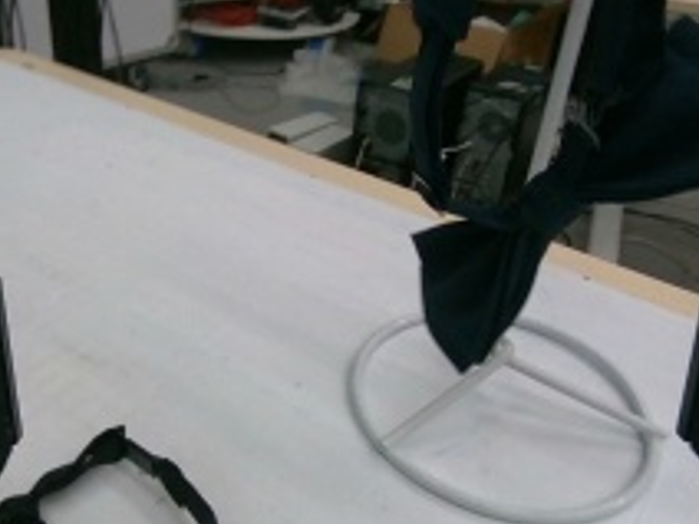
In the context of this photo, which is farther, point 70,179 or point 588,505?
point 70,179

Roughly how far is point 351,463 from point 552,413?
100 mm

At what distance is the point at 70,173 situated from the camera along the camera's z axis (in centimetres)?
49.1

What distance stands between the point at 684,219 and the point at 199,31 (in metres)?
1.930

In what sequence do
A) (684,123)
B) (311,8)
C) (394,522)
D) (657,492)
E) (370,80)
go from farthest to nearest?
(311,8) → (370,80) → (657,492) → (394,522) → (684,123)

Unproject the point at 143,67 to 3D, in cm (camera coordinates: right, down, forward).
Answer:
(-79.7, -75.1, 270.7)

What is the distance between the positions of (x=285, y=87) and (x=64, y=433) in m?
2.551

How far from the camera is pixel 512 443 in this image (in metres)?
0.317

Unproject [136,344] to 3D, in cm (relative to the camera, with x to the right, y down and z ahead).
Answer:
(-10.5, 4.0, 34.3)

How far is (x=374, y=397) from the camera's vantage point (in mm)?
332

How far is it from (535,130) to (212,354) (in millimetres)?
1664

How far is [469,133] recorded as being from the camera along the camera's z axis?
1.855 m

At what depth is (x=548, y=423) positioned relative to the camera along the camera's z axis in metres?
0.330

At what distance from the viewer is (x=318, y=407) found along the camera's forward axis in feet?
1.056

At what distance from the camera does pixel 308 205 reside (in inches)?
19.12

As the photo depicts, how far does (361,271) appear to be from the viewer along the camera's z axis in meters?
0.423

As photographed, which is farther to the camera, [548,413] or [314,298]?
[314,298]
